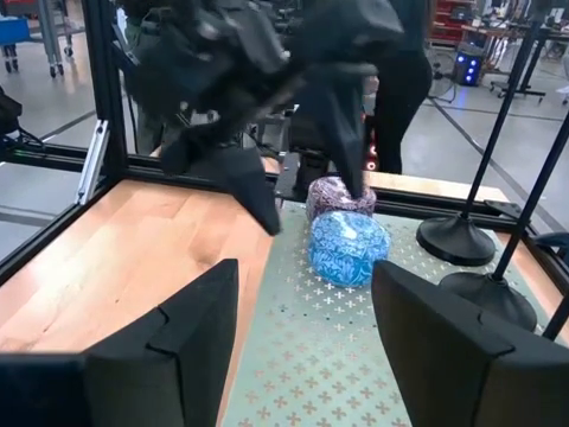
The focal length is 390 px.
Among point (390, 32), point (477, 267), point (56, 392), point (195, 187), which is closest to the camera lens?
point (56, 392)

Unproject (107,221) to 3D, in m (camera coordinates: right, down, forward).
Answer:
(-0.272, 0.012, 0.581)

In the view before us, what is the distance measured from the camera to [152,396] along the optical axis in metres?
0.049

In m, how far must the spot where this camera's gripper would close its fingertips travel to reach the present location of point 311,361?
0.142

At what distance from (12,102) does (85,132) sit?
8.671ft

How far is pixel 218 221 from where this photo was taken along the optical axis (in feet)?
2.002

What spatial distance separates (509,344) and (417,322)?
0.064 feet

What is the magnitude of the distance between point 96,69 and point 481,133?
4171 mm

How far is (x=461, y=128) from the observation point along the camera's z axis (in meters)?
4.113

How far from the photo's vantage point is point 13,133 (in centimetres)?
71.3

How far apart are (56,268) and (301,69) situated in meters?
0.422

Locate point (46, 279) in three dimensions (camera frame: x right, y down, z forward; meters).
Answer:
(-0.291, 0.080, 0.459)

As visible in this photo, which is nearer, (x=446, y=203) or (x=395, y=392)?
(x=395, y=392)

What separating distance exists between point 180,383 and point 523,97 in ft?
21.144

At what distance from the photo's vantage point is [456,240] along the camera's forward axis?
0.342m

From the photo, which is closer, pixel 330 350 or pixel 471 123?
pixel 330 350

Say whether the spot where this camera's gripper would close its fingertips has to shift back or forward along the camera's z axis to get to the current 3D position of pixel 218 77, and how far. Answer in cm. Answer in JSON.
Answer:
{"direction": "forward", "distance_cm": 9.7}

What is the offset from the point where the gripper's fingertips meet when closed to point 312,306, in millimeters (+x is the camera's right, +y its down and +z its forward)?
(12, 48, 164)

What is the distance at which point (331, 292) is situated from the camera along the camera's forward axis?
0.289 metres

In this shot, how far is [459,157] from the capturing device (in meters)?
3.372

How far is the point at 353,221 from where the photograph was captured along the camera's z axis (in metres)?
0.300

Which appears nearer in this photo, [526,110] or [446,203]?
[446,203]

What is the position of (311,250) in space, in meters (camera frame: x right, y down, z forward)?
(0.021, 0.030, 0.308)

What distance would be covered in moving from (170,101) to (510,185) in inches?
128.34

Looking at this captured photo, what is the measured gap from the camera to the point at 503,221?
667 millimetres

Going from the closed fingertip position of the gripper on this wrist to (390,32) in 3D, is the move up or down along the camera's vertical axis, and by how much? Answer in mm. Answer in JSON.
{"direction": "up", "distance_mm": 109}

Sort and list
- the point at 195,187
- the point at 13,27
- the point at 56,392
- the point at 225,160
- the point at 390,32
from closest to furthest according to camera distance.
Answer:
the point at 56,392 → the point at 390,32 → the point at 225,160 → the point at 195,187 → the point at 13,27
